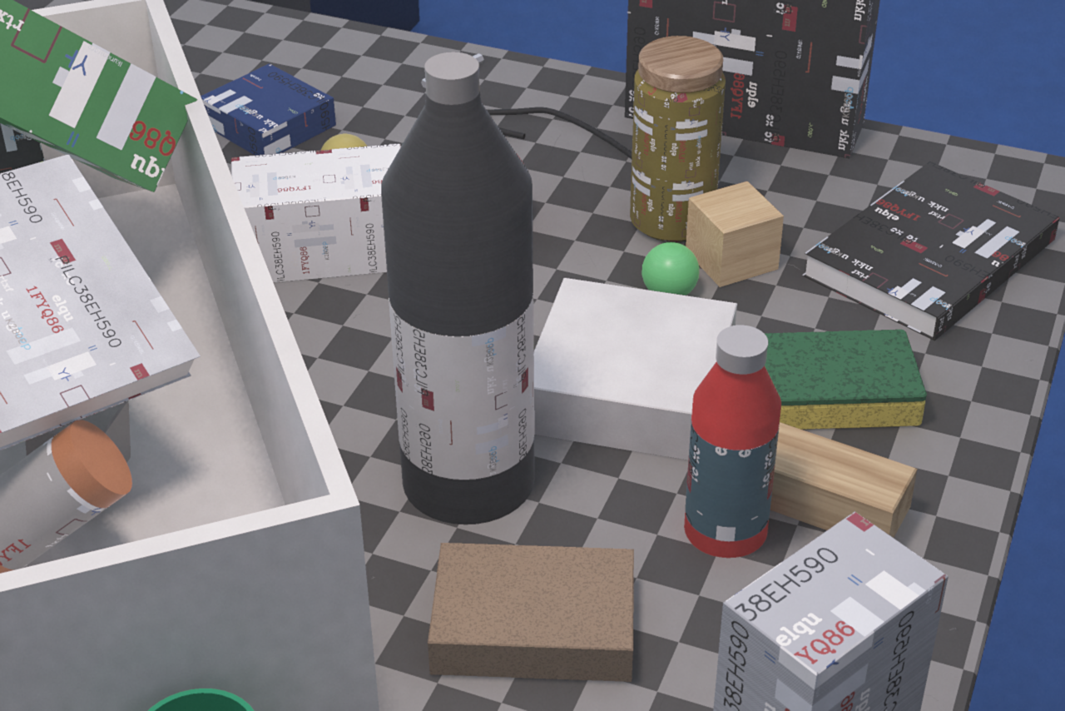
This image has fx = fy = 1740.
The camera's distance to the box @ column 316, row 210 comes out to one hundred twenty-nine centimetres.
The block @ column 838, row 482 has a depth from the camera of one hundred ten centimetres.
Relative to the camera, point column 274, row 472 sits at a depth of one hundred sixteen centimetres.
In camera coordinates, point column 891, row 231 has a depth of one hundred thirty-three centimetres.
